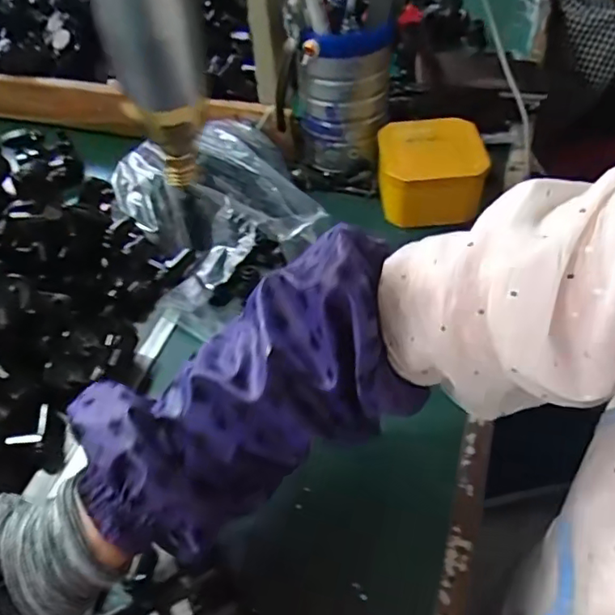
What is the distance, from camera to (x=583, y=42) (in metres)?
0.965

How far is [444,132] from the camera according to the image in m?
0.582

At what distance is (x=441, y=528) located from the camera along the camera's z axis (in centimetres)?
46.8

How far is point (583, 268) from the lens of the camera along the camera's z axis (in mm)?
232

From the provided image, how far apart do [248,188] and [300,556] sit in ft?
1.112

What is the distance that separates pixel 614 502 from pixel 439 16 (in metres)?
0.769

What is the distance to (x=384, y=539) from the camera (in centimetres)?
47.0

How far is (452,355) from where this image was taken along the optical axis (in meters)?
0.280

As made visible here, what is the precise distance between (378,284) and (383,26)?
0.402 metres

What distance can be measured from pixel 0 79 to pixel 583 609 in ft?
2.835

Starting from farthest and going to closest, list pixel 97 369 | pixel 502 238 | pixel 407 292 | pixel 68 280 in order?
pixel 68 280
pixel 97 369
pixel 407 292
pixel 502 238

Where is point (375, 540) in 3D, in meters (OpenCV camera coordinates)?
(0.057, 0.194, 0.469)

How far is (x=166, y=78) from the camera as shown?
0.256m

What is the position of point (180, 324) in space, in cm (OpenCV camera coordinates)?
(-11.7, 1.5, 51.9)

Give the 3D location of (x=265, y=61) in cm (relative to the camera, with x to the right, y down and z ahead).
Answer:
(-4.7, -27.0, 62.1)

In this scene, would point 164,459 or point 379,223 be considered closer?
point 164,459

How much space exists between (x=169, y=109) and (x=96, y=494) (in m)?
0.197

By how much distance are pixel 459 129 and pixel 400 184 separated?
0.097 meters

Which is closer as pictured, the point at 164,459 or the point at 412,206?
the point at 164,459

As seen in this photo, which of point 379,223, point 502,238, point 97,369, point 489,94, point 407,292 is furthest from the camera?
point 489,94

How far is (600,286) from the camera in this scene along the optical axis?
22.9 centimetres

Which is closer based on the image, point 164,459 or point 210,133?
point 164,459

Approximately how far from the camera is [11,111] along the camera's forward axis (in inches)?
31.96
